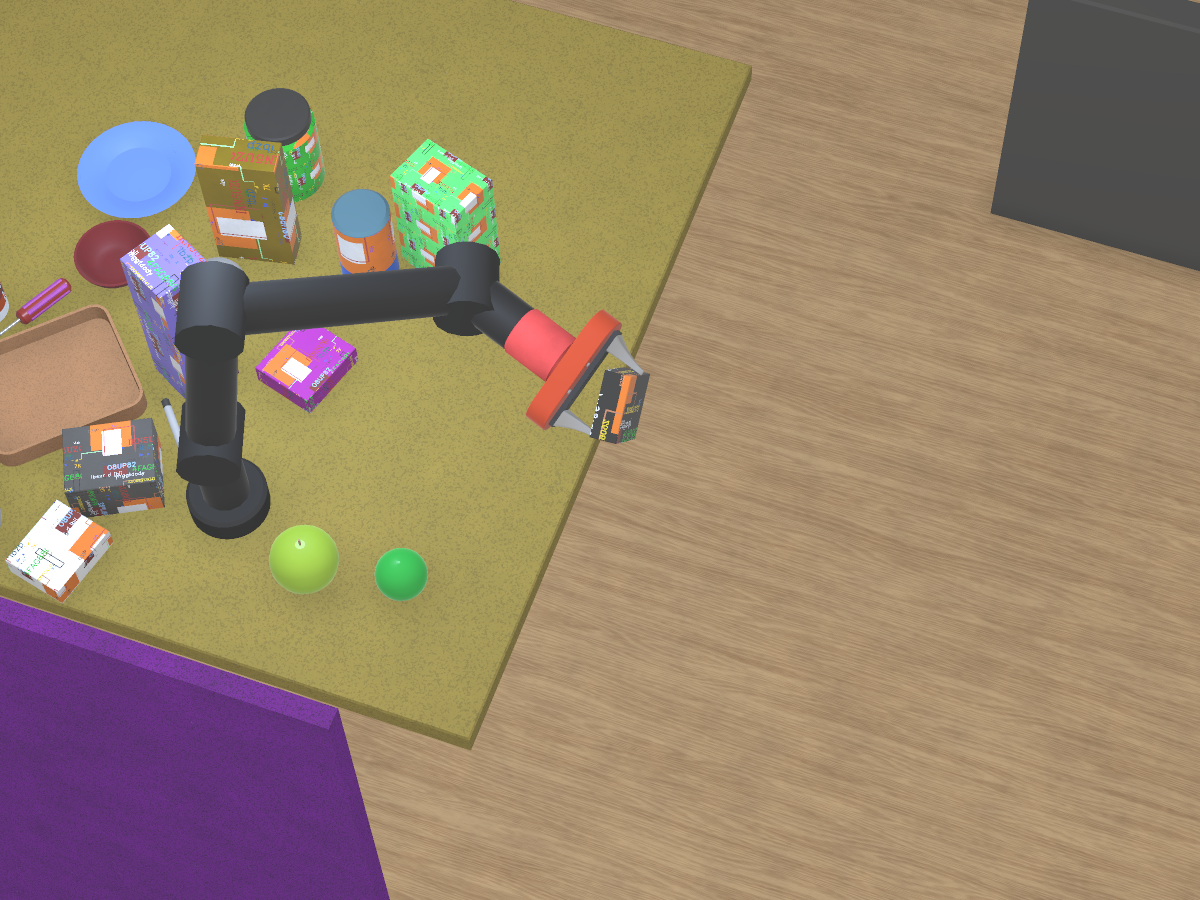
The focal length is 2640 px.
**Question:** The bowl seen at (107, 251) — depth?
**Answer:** 3.05 metres

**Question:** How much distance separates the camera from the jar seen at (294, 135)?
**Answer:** 2.98 metres

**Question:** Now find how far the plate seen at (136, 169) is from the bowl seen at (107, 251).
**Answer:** 0.12 metres

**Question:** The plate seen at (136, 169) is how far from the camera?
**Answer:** 3.11 metres

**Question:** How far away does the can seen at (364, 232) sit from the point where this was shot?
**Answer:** 2.92 metres

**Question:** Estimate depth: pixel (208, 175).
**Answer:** 2.91 metres

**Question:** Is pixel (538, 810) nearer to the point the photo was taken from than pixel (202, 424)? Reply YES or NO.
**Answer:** NO

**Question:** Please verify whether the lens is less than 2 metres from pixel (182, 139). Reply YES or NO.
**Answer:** NO

